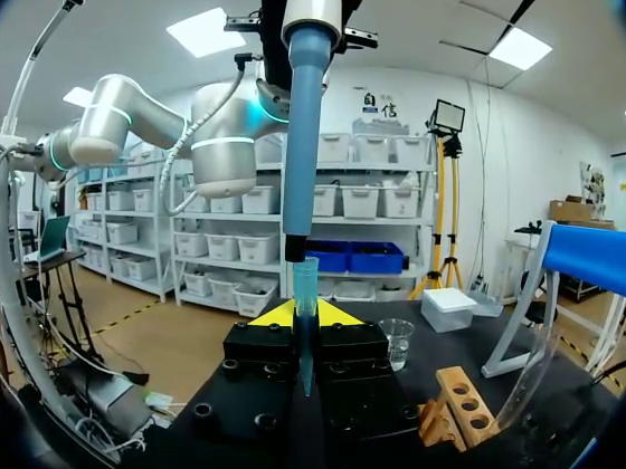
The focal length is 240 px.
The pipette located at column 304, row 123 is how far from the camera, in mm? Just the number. 74
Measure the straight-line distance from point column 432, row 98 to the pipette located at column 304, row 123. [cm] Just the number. 275.8
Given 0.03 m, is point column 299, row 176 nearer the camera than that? no
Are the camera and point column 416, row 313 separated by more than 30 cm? yes
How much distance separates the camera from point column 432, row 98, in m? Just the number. 2.032
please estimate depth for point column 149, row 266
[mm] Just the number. 2368
